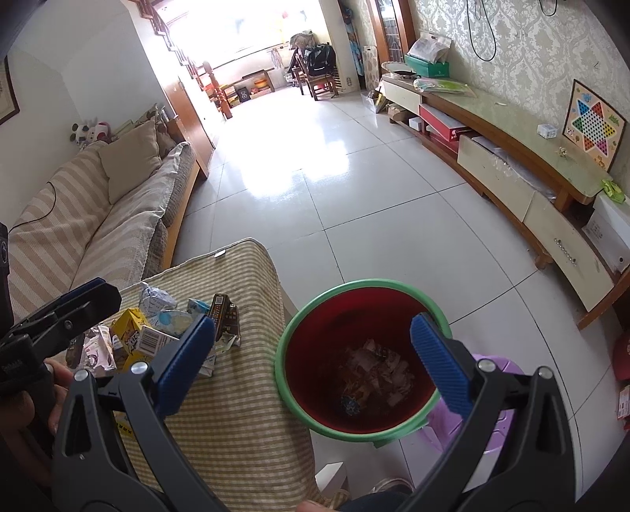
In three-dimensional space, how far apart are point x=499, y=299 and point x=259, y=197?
1.312 meters
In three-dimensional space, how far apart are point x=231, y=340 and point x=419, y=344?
0.295 meters
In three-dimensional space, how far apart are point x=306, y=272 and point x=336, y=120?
1.567 meters
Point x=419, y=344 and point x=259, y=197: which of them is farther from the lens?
point x=259, y=197
